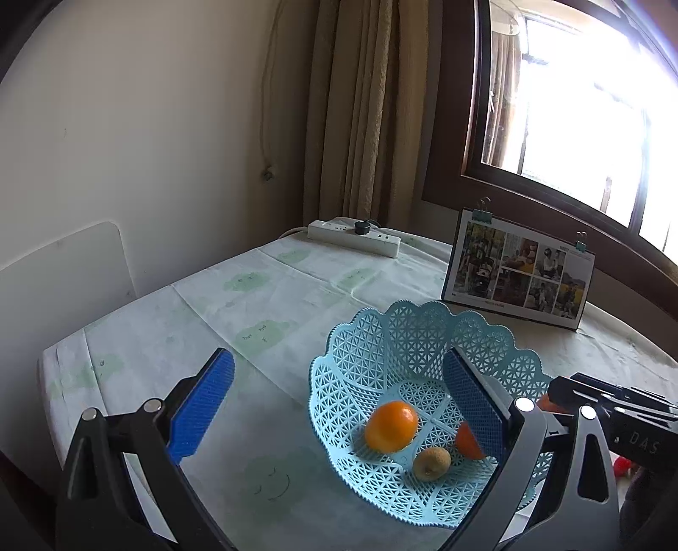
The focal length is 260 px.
Q: Camera distance of the small brown fruit @ (432, 464) in centimeters? Roughly is fine. Say it as you would aloud.
A: Fourteen centimetres
Q: Given the spot at pixel (418, 296) and the light blue lattice basket @ (360, 339), return the one farther from the camera.
A: The spot at pixel (418, 296)
Q: How much distance separates the camera from the spot at pixel (135, 163) in centimeters? Roughly is fine. Say it as you would aloud.
A: Forty-one centimetres
Q: ok so the spot at pixel (302, 376) and the spot at pixel (461, 465), which one is further away from the camera in this shot
A: The spot at pixel (302, 376)
Q: Need depth of the spot at pixel (488, 313) from the camera. (in centimeters) Roughly is fine. Say it as you would aloud.
A: Thirty-five centimetres
Q: The spot at pixel (493, 318) is how far from the camera in centimeters? Roughly is fine. Say it as you would aloud.
A: Thirty-four centimetres
Q: Any idea how far the small brown fruit @ (432, 464) is from the light blue lattice basket @ (360, 339) in centimeters? Roughly is fine. Say it as you would aloud.
A: Thirteen centimetres
